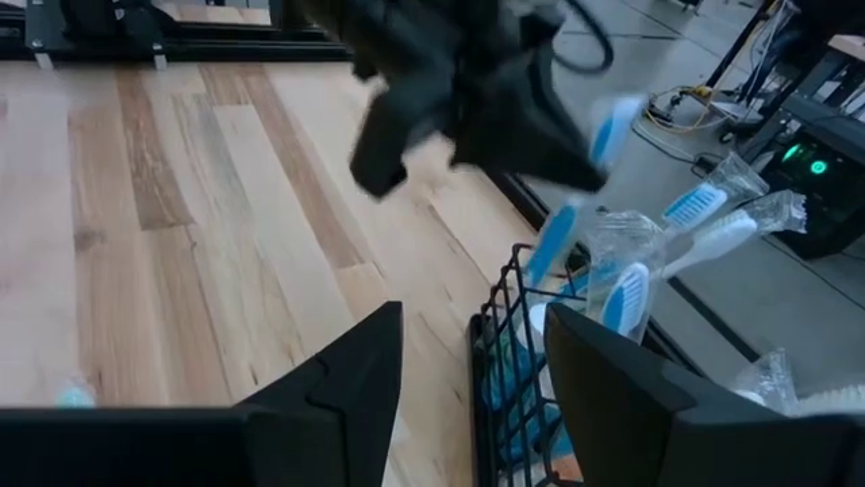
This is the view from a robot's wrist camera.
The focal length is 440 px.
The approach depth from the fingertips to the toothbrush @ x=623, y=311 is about 2 inches.
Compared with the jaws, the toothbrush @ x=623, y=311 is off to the right.
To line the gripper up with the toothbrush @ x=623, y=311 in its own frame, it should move 3 inches to the right and 1 inch down.
